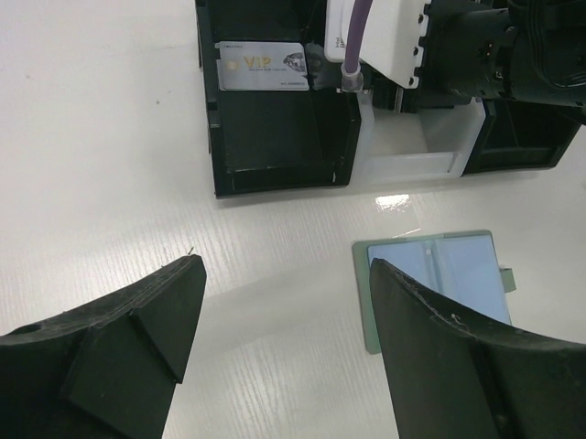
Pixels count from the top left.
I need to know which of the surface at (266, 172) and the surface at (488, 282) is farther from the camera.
surface at (488, 282)
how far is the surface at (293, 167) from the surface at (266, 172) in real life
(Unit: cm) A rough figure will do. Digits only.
2
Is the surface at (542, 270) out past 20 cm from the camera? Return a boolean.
true
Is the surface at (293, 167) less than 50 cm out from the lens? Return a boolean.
true
